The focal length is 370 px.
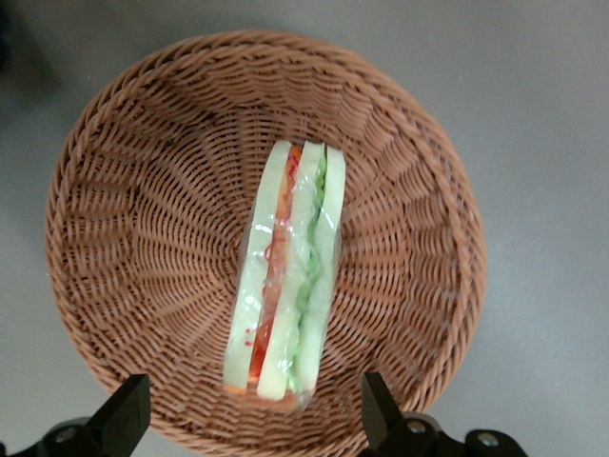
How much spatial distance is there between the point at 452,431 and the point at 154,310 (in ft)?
0.865

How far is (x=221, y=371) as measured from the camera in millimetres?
306

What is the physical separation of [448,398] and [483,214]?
5.86 inches

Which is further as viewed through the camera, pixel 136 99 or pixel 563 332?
pixel 563 332

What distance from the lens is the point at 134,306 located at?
29.9cm

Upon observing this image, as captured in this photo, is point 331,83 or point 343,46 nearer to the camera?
point 331,83

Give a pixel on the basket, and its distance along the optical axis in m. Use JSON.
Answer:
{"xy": [124, 190], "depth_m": 0.279}

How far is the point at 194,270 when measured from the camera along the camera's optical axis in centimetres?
29.1

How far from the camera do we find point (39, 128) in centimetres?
30.1

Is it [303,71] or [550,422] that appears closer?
[303,71]

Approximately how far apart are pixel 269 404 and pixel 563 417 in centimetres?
25.2

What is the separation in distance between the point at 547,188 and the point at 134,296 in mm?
324

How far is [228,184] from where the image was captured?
10.78 inches

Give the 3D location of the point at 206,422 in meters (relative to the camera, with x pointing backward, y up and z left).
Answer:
(-0.283, -0.145, 0.077)

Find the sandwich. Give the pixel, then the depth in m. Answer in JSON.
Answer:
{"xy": [285, 276], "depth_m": 0.188}

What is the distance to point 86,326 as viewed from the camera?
27.2 centimetres

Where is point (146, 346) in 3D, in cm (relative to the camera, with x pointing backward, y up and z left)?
(-29.6, -9.1, 13.0)

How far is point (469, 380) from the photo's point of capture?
28.8 cm

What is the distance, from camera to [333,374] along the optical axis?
11.53 inches
